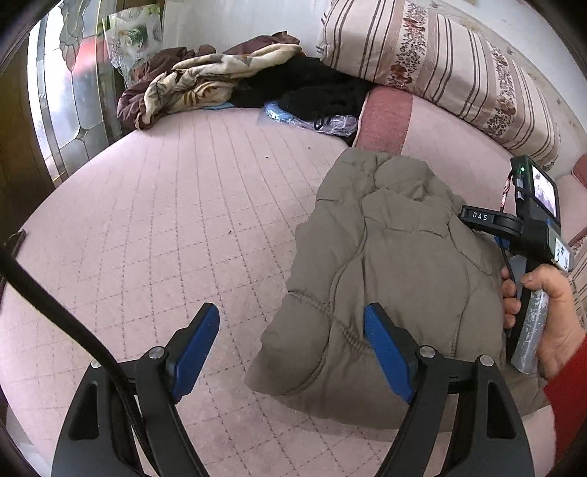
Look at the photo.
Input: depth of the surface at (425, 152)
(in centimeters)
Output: 41.9 centimeters
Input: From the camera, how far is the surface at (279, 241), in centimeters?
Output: 26.9 centimeters
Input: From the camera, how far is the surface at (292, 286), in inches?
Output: 6.1 inches
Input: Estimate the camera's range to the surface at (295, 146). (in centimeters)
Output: 42.7 centimeters
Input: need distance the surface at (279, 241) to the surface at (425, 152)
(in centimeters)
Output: 41.0 centimeters
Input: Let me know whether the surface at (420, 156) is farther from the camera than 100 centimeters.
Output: no
